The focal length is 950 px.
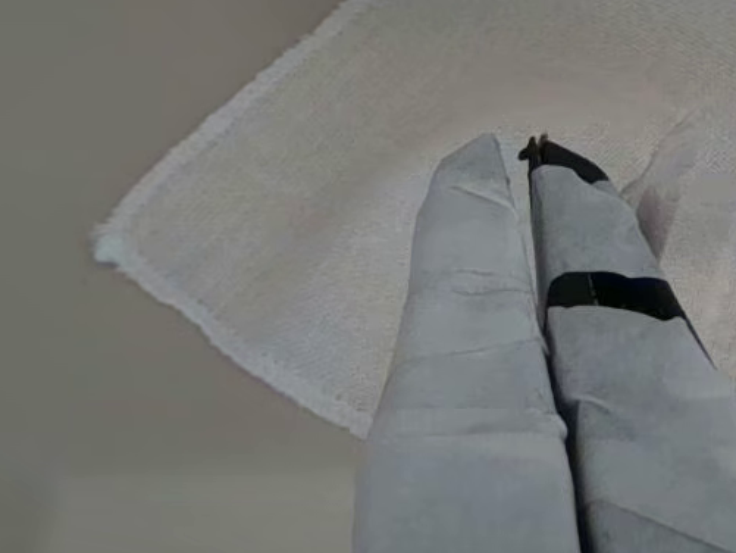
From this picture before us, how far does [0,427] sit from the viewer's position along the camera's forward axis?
199mm

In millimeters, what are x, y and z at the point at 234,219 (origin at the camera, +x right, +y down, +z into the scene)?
(-26, -12, 193)

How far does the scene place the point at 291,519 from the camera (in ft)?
0.622

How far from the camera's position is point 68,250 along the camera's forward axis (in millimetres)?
199

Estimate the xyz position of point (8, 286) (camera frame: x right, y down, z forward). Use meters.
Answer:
(-0.073, 0.002, 0.200)

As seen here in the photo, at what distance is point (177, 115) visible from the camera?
198mm

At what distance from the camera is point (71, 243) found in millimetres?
199

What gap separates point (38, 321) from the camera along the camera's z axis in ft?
0.652

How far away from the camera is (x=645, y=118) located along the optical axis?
6.92 inches

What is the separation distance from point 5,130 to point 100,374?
2.16 inches

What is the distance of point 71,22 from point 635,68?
0.117 meters

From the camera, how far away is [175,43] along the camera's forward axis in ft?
0.651

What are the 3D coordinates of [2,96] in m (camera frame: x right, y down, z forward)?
(-0.076, -0.038, 0.202)

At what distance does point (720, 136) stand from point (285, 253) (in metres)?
0.086

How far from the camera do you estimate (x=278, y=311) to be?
189 mm

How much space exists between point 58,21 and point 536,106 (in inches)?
4.02

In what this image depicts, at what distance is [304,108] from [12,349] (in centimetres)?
7.7

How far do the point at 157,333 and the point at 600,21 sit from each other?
10.7 cm
